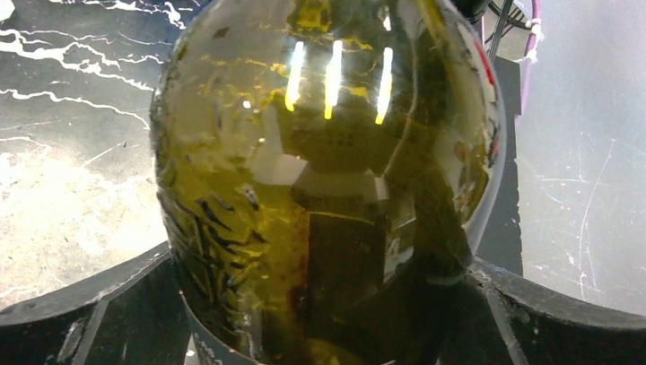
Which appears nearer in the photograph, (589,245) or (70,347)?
(70,347)

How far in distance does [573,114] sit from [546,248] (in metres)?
0.160

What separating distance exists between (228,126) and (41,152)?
27.0cm

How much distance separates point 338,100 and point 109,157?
0.265 meters

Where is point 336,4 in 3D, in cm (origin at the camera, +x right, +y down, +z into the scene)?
(0.2, -3.1, 6.8)

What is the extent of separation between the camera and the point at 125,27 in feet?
1.040

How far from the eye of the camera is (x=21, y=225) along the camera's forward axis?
250mm

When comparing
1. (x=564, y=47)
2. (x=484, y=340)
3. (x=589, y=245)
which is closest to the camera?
(x=484, y=340)

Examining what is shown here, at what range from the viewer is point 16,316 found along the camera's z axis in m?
0.068

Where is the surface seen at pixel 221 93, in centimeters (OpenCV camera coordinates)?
(-1.8, -1.6, 6.9)

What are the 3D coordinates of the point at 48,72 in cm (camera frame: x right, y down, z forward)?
(-20.8, -8.3, 28.9)

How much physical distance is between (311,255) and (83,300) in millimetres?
50

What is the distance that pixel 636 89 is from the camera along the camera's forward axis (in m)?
0.452

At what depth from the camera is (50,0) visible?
1.013 feet

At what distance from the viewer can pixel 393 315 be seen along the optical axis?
0.274 feet

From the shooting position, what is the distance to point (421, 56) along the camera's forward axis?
0.071m

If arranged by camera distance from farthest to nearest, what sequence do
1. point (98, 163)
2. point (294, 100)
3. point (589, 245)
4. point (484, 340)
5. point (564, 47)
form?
point (564, 47) > point (589, 245) > point (98, 163) > point (484, 340) > point (294, 100)

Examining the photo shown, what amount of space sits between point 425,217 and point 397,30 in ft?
0.115

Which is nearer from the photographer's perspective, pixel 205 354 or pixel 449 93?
pixel 449 93

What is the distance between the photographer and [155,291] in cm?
10.4

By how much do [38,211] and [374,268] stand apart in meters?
0.270

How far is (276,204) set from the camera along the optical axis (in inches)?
2.74

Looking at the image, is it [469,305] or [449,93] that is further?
[469,305]
